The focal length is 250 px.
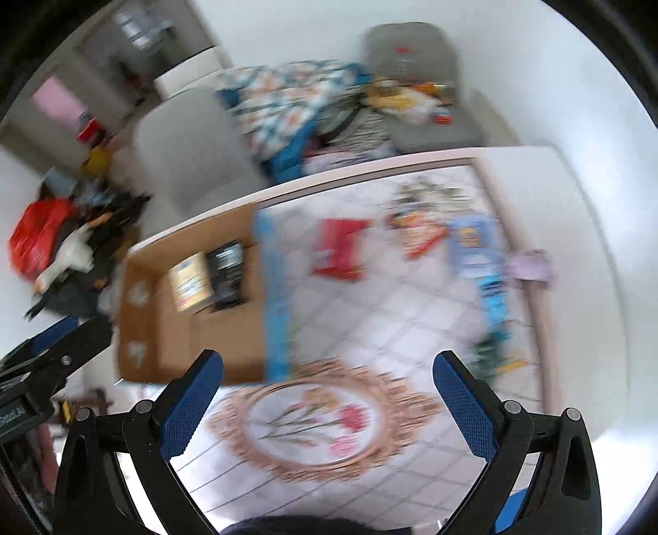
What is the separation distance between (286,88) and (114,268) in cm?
189.6

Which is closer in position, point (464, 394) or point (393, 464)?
point (464, 394)

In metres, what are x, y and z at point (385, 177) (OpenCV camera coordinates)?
(0.109, -0.188, 0.431)

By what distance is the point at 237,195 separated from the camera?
2.894ft

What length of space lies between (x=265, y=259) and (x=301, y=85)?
859 millimetres

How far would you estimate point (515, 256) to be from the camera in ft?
1.05

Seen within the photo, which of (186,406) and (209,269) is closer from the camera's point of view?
(186,406)

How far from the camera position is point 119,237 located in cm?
147.3

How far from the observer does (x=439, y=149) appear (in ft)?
2.56

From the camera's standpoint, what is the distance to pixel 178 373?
0.40 metres

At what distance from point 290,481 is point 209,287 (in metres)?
0.36

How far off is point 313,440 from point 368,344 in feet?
0.57

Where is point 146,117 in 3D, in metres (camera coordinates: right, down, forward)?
(-0.582, -0.525, 0.538)

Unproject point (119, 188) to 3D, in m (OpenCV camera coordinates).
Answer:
(-1.799, -0.797, 1.553)

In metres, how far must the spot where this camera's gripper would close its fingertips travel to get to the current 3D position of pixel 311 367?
0.26

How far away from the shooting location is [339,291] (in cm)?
39.2

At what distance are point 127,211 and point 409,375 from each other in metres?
2.06

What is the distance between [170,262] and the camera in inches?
17.36

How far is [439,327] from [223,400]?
0.38 m

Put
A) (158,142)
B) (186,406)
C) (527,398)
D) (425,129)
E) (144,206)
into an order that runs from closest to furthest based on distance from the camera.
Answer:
(186,406) → (527,398) → (158,142) → (425,129) → (144,206)

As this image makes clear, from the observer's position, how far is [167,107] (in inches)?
21.10

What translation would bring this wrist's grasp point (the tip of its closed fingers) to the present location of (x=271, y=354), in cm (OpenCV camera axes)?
(-6.4, 4.8, 14.9)

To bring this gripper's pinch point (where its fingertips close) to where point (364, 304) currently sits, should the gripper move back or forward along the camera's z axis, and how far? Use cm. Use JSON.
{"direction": "forward", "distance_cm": 24.9}

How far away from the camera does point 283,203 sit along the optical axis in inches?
18.10

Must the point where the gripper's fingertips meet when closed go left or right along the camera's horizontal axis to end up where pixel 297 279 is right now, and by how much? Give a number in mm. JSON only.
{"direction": "left", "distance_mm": 48}

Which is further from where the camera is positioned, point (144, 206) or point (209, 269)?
point (144, 206)

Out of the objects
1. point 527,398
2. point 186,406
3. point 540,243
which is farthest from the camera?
point 540,243
